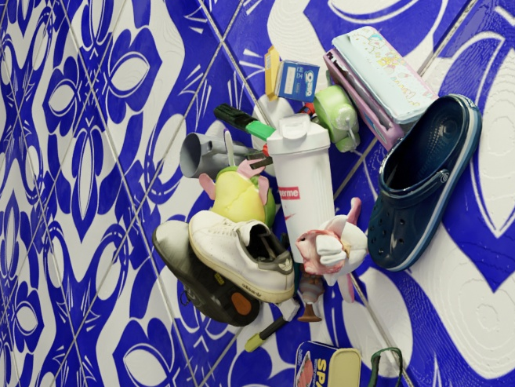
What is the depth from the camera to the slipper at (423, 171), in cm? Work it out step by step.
Edges: (461, 95), (378, 266)
Physical size across the line of sight: about 25.2 cm
Size in pixels = sqrt((461 - 378)^2 + (266 - 95)^2) = 190 px
Focal length: about 720 px
Depth = focal length * physical size / size in pixels = 720 * 25.2 / 190 = 95.5 cm
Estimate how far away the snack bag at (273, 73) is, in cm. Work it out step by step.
Edges: (273, 45), (272, 100)
Physical size across the line of sight: about 9.7 cm
Size in pixels = sqrt((273 - 272)^2 + (100 - 45)^2) = 55 px
Depth = focal length * physical size / size in pixels = 720 * 9.7 / 55 = 127.0 cm
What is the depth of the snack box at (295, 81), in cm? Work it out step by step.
Edges: (301, 62), (294, 100)
Physical size across the line of sight: about 6.1 cm
Size in pixels = sqrt((301 - 294)^2 + (100 - 62)^2) = 39 px
Depth = focal length * physical size / size in pixels = 720 * 6.1 / 39 = 112.6 cm
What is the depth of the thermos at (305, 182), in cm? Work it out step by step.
Edges: (291, 115), (319, 229)
Physical size across the line of sight: about 17.7 cm
Size in pixels = sqrt((319 - 291)^2 + (229 - 115)^2) = 117 px
Depth = focal length * physical size / size in pixels = 720 * 17.7 / 117 = 108.9 cm
